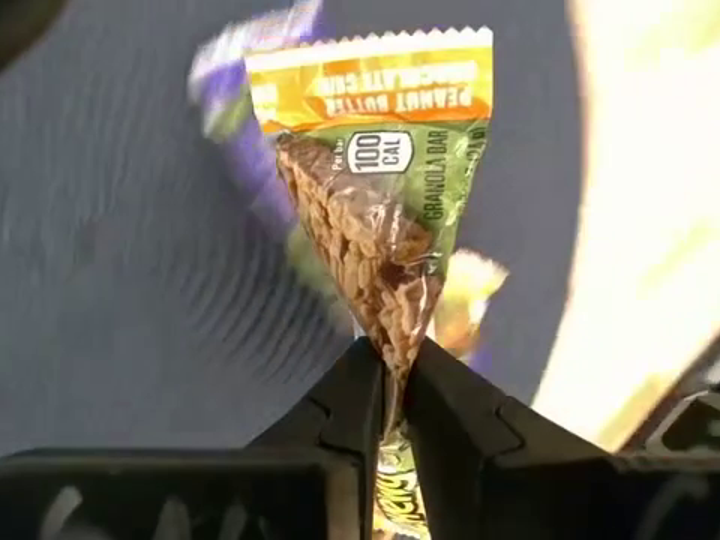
**Question:** Tell me how far into the scene the point at column 629, row 291 sits, measured from the camera. Answer in metres. Answer in JSON.
**Answer:** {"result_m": 0.237}

**Question:** what depth is the point at column 246, row 429 at
Answer in metres. Answer in JSON.
**Answer:** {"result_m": 0.163}

**Question:** Next: the point at column 633, row 429 or the point at column 339, row 146, which is closer to the camera? Answer in JSON.
**Answer:** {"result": "point at column 339, row 146"}

**Question:** In this picture, how far from the camera is the point at column 459, row 375? Answer in metres. Answer in JSON.
**Answer:** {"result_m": 0.083}

**Question:** is the point at column 87, row 408 behind the point at column 363, row 383 depth-wise
Answer in JSON.
**Answer:** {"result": true}

**Question:** What's the spatial distance between the point at column 87, row 408 and the point at column 629, row 291? Answer in metres. Answer in JSON.
**Answer:** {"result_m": 0.235}

